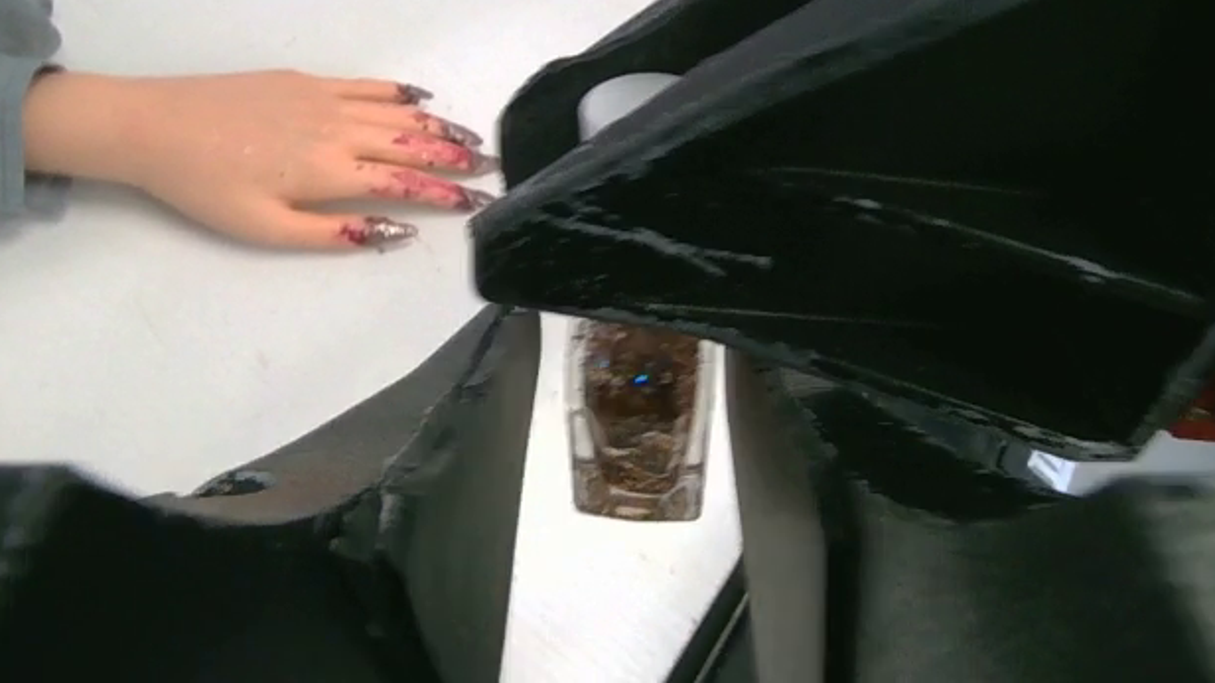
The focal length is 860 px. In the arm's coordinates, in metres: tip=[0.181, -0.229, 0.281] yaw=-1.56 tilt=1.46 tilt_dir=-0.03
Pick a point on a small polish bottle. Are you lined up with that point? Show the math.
Small polish bottle: pixel (640, 368)
Where the gripper would land if lowered straight down: (627, 323)
Error right in the picture ≈ -0.005 m
Error up in the picture ≈ -0.018 m
Picture right, in the arm's axes = (cos(yaw), sin(yaw)) = (cos(-1.56), sin(-1.56)) = (0.011, -1.000)
Picture up, in the arm's axes = (-sin(yaw), cos(yaw)) = (1.000, 0.011)
Move = error right × picture right + error up × picture up = -0.005 × (0.011, -1.000) + (-0.018) × (1.000, 0.011) = (-0.018, 0.005) m
Target = tip + move = (0.181, -0.229) + (-0.018, 0.005) = (0.163, -0.224) m
Distance to move = √((-0.018)² + 0.005²) = 0.019 m
Lined up (within 0.02 m)? 0.019 < 0.02, so yes
